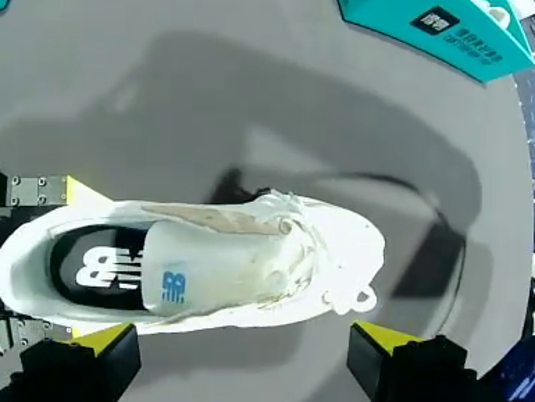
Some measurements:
> Could you tell me how long the tongue is in the real world?
A. 0.6 inches
B. 1.1 inches
C. 3.4 inches
D. 1.9 inches
C. 3.4 inches
> Width of the tongue please.
A. 2.9 inches
B. 1.8 inches
C. 1.1 inches
B. 1.8 inches
> Distance of the tongue from the lens?
A. 11.3 inches
B. 6.4 inches
C. 35.0 inches
D. 19.9 inches
B. 6.4 inches
> Estimate how far from the lens the dark insole is.
A. 15.8 inches
B. 7.2 inches
B. 7.2 inches
